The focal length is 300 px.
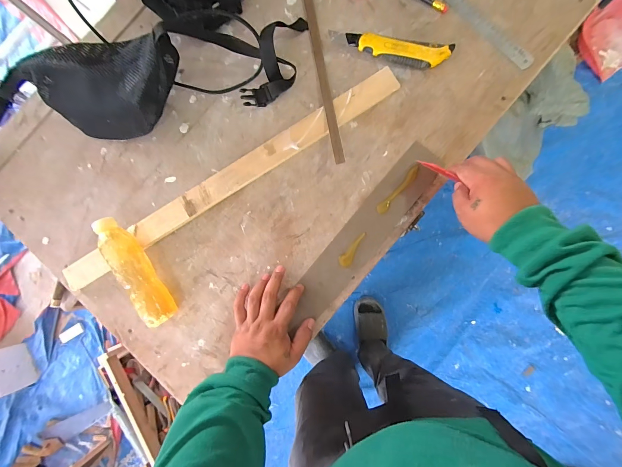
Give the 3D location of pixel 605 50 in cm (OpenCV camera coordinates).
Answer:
(120.4, -75.0, 122.1)

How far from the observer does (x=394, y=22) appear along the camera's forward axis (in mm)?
499

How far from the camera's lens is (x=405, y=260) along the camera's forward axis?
46.69 inches

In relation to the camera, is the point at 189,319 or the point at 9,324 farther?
the point at 9,324

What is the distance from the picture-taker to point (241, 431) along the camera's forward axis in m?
0.340

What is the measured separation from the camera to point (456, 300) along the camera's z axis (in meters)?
1.166

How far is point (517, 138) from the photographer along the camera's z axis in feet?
3.141

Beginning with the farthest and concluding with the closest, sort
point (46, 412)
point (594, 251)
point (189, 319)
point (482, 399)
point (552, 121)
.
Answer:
1. point (46, 412)
2. point (482, 399)
3. point (552, 121)
4. point (189, 319)
5. point (594, 251)

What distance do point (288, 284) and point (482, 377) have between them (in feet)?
3.478

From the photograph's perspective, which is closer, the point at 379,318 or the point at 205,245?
the point at 205,245

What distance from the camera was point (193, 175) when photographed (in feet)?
1.643

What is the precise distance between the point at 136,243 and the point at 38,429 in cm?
143.8

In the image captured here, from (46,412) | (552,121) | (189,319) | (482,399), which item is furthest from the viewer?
(46,412)

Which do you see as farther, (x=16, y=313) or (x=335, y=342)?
(x=16, y=313)

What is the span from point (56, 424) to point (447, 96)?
1793mm

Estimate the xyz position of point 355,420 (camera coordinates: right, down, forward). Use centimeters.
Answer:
(7.8, 32.9, 52.4)

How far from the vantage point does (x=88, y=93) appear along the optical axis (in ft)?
1.525

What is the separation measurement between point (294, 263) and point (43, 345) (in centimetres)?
141.3

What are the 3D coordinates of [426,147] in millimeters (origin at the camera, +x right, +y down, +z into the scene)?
(185, -138, 478)

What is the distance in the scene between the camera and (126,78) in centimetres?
44.4

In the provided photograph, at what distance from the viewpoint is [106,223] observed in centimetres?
45.1

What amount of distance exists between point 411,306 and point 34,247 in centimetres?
112.4

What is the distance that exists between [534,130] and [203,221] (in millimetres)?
1078
